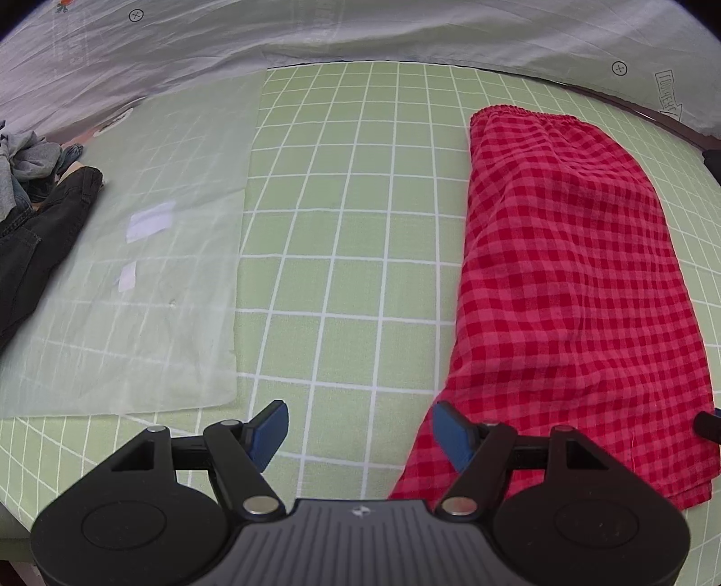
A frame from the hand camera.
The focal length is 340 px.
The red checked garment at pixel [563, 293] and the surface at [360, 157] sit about 0.22 metres from each other.
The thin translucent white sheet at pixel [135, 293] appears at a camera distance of 0.24 metres.
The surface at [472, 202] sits 0.23 metres from the camera.
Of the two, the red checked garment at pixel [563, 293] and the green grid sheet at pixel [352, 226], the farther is the green grid sheet.
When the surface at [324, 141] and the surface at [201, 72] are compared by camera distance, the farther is the surface at [201, 72].
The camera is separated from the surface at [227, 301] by 0.23 metres.
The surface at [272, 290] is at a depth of 0.23 metres.
